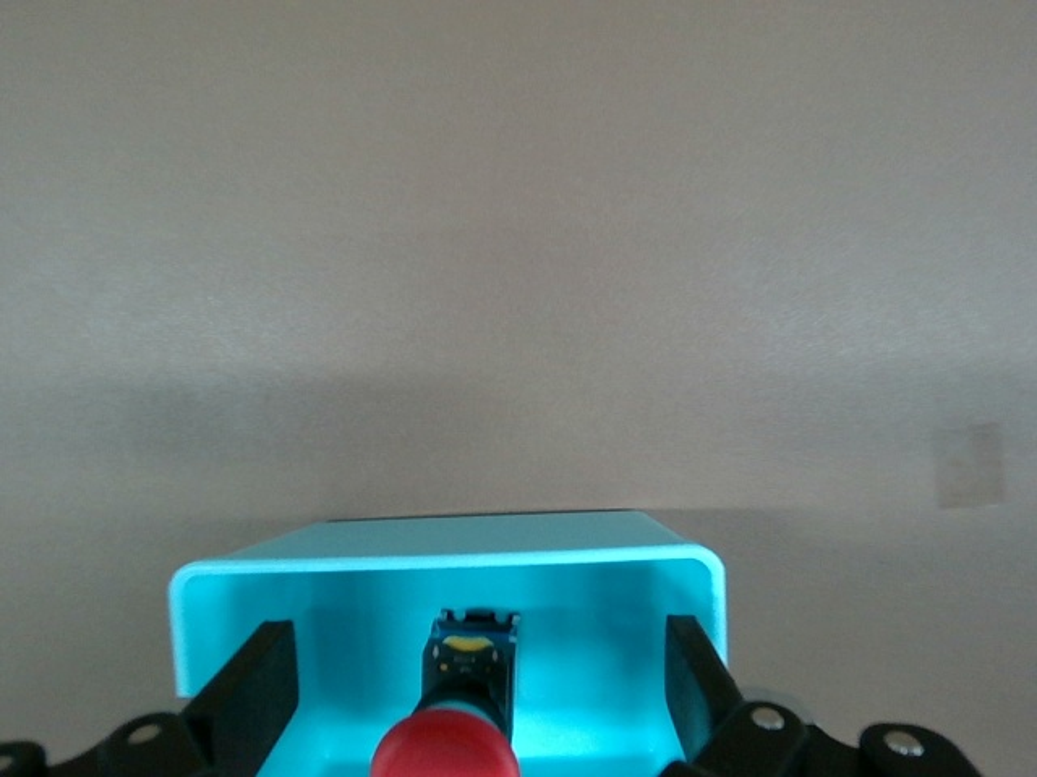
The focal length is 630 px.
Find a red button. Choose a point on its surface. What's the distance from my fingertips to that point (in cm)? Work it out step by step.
Where the fingertips would meet: pixel (484, 632), depth ≈ 16.4 cm
Red button: pixel (449, 753), depth ≈ 15.4 cm
Forward = object depth − fingertip depth = 15.4 − 16.4 = -1.0 cm
Right of the fingertips ≈ -0.8 cm
Down from the fingertips ≈ 2.6 cm
Total distance = √(forward² + right² + down²) = √((-1.0)² + (-0.8)² + 2.6²) = 2.9 cm
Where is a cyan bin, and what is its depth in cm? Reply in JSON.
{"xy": [446, 559], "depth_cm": 16.6}
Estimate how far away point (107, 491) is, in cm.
23.7
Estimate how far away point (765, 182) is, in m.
0.222
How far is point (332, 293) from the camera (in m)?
0.230
